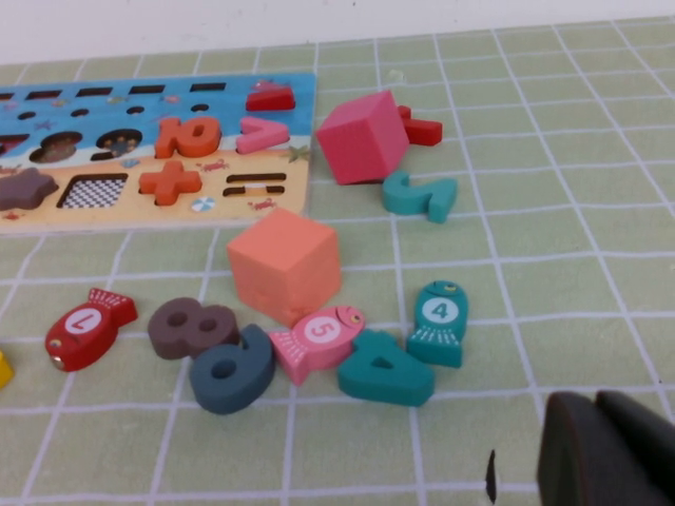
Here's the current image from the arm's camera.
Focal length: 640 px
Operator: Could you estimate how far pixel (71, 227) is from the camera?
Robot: That's 0.351m.
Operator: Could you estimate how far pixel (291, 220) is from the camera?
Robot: That's 0.291m.
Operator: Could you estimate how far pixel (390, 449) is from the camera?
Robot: That's 0.238m.
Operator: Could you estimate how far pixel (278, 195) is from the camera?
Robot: That's 0.362m.
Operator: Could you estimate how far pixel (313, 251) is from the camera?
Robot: That's 0.276m.
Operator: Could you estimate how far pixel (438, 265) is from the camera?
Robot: That's 0.316m.
